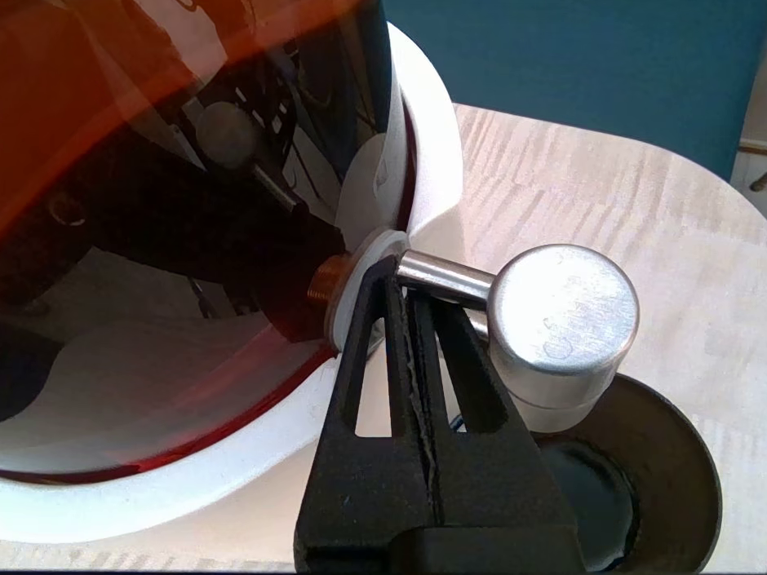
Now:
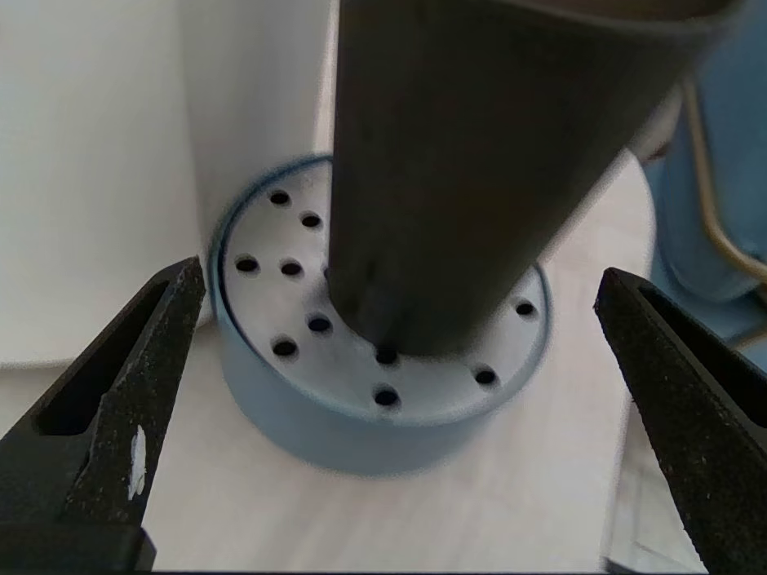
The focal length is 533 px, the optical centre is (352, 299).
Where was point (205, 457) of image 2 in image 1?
out of view
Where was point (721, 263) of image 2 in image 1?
out of view
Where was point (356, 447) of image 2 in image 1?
out of view
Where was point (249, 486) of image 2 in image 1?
out of view
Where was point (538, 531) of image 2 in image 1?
out of view
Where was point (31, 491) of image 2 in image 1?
on the gripper
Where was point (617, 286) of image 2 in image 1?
on the gripper
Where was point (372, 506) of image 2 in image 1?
out of view
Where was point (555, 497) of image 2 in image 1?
out of view
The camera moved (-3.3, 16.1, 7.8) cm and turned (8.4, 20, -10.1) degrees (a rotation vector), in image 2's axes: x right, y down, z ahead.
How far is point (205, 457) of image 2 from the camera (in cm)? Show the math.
Match in image 1: out of view, so can't triangulate
Depth by eye: about 19.0 cm
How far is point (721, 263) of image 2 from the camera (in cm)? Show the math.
Match in image 1: out of view, so can't triangulate
Depth by eye: about 67.9 cm
